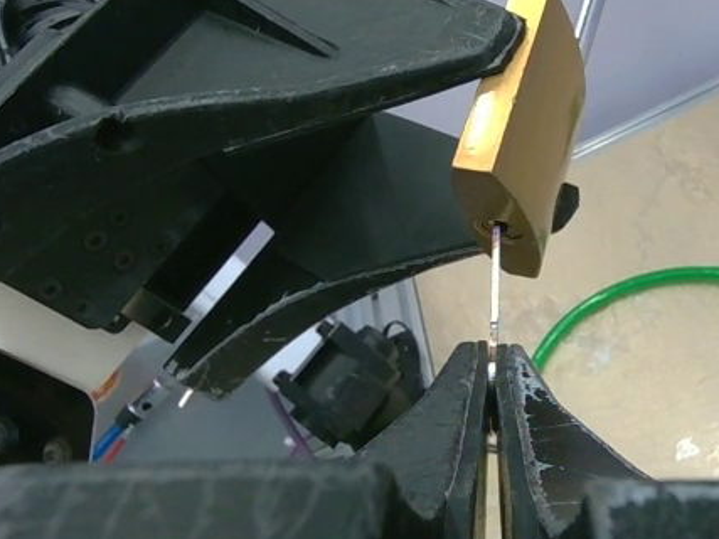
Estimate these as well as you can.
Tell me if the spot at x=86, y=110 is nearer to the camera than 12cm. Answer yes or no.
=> No
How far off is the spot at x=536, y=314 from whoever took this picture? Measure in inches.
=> 26.0in
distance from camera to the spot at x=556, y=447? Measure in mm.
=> 86mm
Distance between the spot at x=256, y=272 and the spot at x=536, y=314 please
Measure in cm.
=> 48.2cm
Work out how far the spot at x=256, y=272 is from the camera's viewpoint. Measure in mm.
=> 219mm
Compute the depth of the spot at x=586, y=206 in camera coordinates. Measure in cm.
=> 70.2cm
